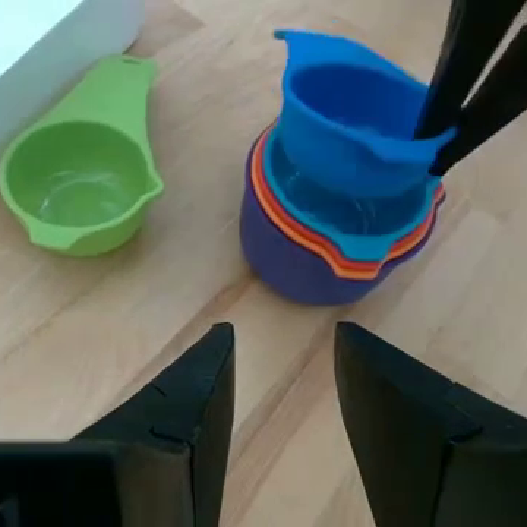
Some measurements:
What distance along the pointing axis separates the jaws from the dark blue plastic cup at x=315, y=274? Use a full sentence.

Along the gripper's pointing direction, the dark blue plastic cup at x=315, y=274 lies ahead of the fingertips by 84 millimeters.

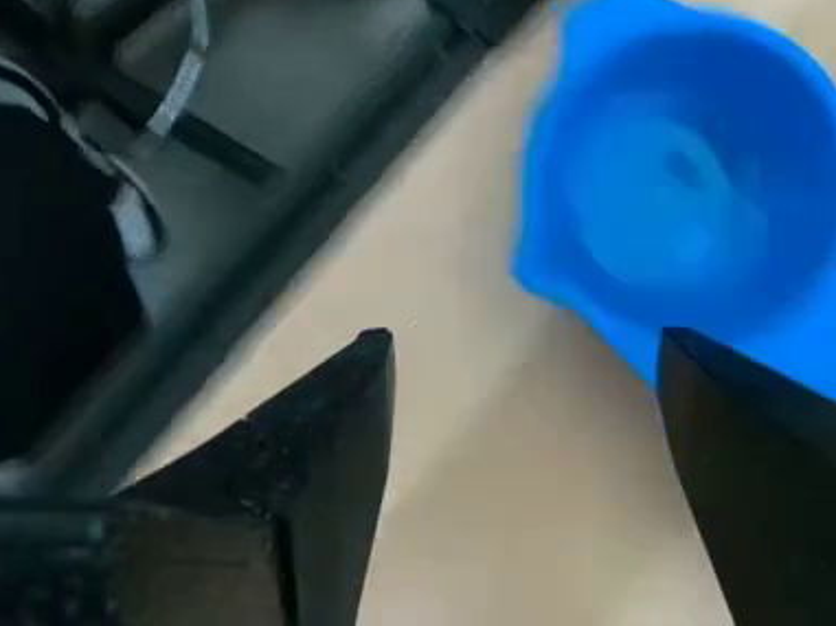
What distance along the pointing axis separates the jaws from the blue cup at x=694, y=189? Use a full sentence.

Along the gripper's pointing direction, the blue cup at x=694, y=189 lies ahead of the fingertips by 45 millimeters.

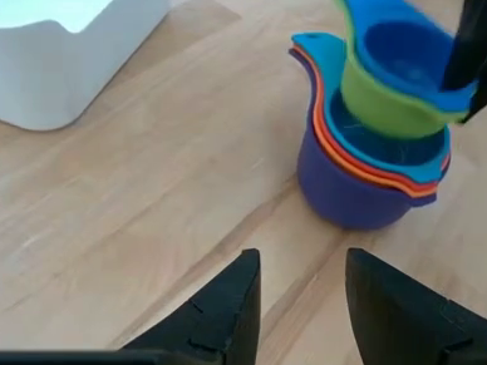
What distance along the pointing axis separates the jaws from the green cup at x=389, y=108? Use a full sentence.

Along the gripper's pointing direction, the green cup at x=389, y=108 lies ahead of the fingertips by 98 millimeters.

